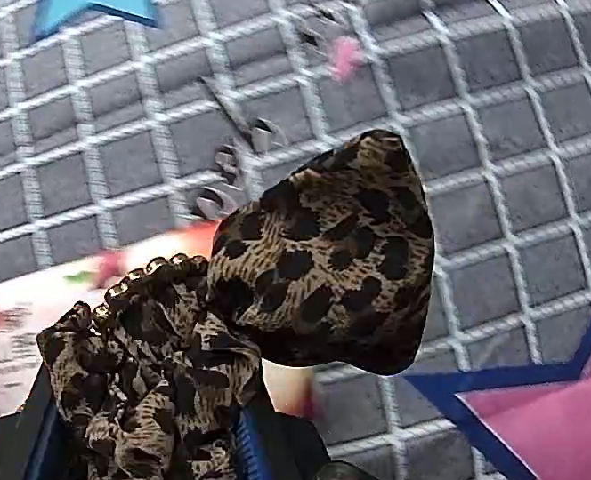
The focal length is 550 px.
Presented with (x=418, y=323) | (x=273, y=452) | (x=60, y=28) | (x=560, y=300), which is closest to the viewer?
(x=273, y=452)

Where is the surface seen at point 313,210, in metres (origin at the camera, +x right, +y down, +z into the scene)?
(0.004, -0.006, 0.104)

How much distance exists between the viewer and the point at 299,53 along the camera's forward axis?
0.958 feet

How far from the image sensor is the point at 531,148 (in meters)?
0.281

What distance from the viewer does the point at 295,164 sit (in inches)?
11.35

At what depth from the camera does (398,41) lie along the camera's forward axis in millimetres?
289

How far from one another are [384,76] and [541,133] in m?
0.095

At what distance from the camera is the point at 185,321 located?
0.106m

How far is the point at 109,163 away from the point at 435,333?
20.0 cm

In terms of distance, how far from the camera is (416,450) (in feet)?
0.867

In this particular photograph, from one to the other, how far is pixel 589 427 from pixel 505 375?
0.207 feet

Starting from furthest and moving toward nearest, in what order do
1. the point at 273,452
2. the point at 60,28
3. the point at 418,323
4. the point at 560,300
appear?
the point at 60,28, the point at 560,300, the point at 418,323, the point at 273,452

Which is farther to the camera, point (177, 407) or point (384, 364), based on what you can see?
point (384, 364)

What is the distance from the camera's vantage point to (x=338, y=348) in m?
0.108

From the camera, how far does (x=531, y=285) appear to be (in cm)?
27.5

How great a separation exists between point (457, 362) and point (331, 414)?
70mm

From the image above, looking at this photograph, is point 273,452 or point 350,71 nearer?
point 273,452

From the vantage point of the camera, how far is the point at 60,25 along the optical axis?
304 millimetres

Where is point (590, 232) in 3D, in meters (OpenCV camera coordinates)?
(0.167, -0.003, 0.275)

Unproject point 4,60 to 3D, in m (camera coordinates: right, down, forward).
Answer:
(-0.183, -0.119, 0.304)

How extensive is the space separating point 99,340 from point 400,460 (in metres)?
0.210

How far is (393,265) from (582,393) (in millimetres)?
227

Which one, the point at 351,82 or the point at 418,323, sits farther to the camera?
the point at 351,82
